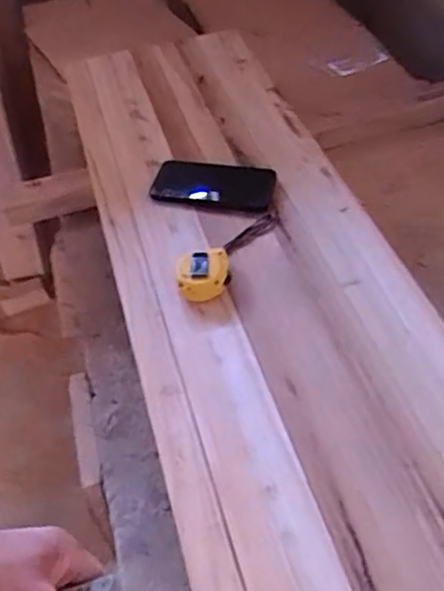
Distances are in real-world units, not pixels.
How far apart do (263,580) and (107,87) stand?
2.670 feet

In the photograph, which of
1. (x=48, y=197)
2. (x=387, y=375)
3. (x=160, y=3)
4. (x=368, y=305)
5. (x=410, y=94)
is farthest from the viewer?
(x=160, y=3)

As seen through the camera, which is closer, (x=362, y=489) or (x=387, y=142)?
(x=362, y=489)

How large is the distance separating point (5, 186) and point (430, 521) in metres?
1.556

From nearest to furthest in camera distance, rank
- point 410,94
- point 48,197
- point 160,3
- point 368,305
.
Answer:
point 368,305
point 48,197
point 410,94
point 160,3

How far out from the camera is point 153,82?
3.498 feet

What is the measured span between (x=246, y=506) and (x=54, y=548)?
0.172 meters

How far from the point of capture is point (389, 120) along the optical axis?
3.301ft

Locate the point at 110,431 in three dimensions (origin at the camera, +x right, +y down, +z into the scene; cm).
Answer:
(-12.7, 15.3, 68.1)

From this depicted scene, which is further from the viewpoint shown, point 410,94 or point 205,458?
point 410,94

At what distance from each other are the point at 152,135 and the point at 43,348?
3.084ft

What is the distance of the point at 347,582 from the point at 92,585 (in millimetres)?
193

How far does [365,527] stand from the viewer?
0.496 m

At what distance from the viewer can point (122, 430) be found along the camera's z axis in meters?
0.679

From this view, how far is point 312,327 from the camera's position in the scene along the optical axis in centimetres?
62.4

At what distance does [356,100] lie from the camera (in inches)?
41.64

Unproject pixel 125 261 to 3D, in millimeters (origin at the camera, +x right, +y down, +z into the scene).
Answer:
(-118, -42, 732)

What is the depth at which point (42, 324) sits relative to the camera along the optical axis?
170.1 centimetres

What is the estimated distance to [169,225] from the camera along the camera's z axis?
0.758m

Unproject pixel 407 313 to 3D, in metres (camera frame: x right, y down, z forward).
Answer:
(0.192, 0.018, 0.625)

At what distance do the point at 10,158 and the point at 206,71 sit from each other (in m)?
0.824

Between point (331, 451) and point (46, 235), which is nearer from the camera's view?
point (331, 451)

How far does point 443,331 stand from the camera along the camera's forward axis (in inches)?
24.05
